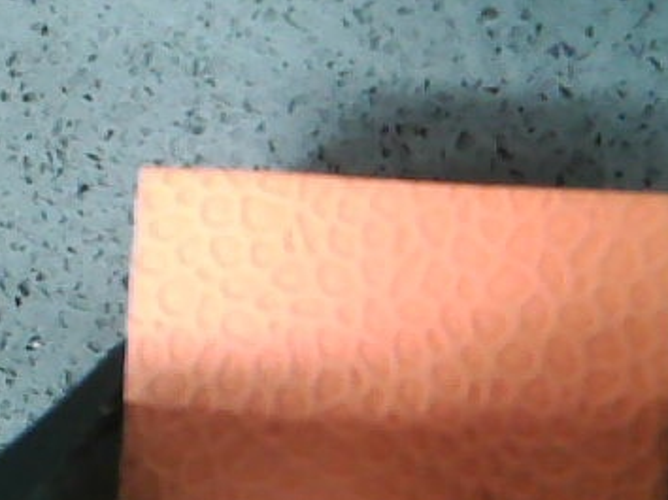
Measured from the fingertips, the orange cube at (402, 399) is 2.7 centimeters away.
